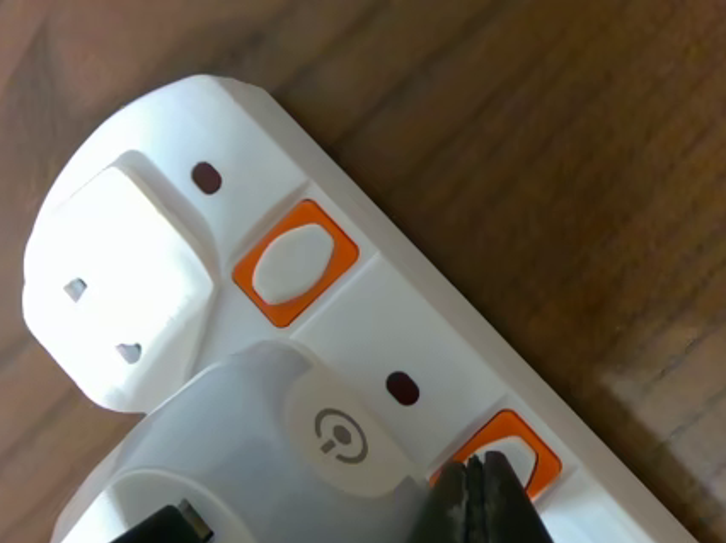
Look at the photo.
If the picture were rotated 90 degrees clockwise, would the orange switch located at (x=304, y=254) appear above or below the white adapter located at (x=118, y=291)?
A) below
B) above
A
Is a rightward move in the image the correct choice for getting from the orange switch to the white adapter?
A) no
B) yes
A
